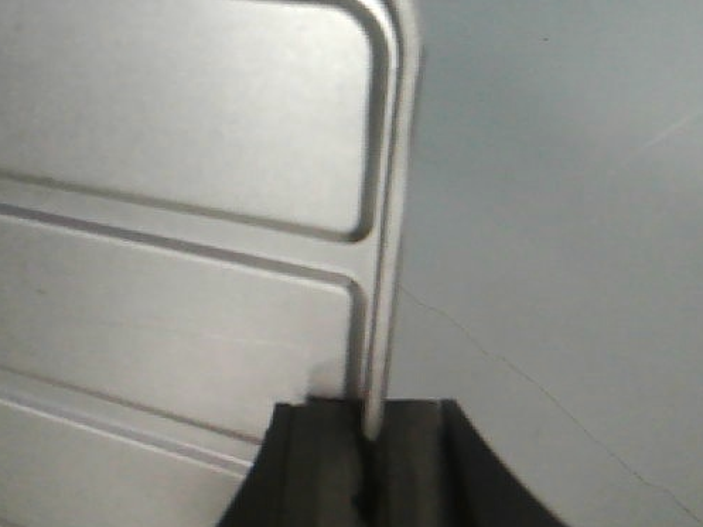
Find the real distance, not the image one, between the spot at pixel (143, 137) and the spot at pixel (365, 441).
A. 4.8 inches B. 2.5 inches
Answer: B.
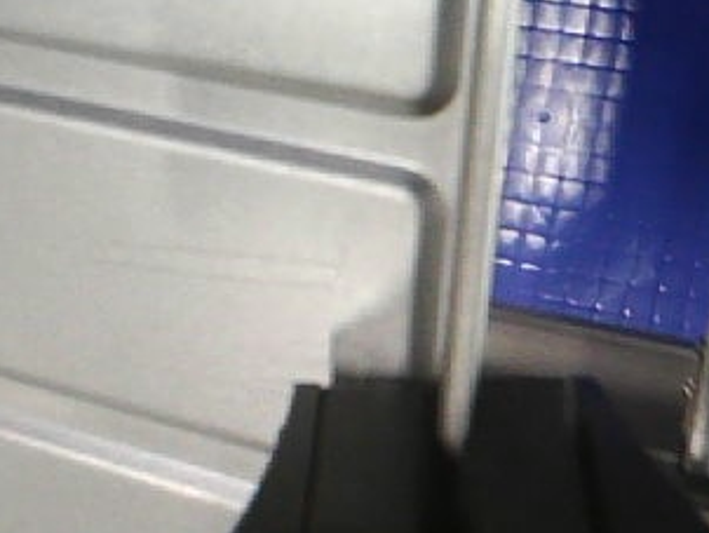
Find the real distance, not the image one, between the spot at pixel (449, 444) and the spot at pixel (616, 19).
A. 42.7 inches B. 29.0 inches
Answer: B.
